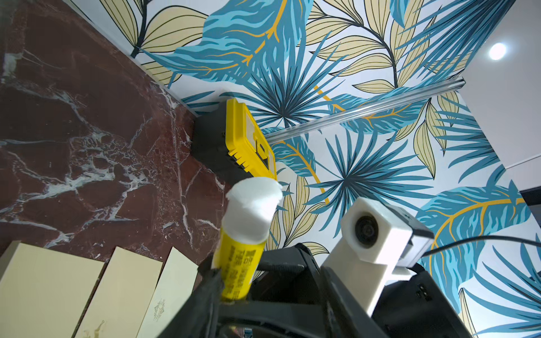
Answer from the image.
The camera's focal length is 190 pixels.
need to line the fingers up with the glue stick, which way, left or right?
left
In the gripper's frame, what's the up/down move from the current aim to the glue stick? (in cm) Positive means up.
2.7
